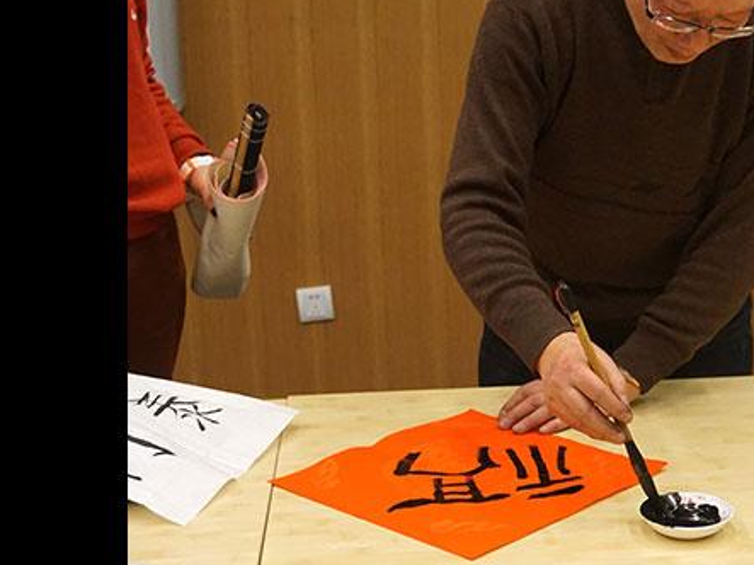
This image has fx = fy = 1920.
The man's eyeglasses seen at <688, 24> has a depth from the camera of 2.12 m.
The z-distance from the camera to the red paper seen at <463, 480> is 1.94 m.
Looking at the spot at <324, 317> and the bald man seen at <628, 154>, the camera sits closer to the bald man seen at <628, 154>.
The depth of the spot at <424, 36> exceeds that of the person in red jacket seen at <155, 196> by 1.50 m.
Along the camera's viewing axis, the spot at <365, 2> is 4.00 m out.
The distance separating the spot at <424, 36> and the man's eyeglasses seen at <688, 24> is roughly 1.96 m.
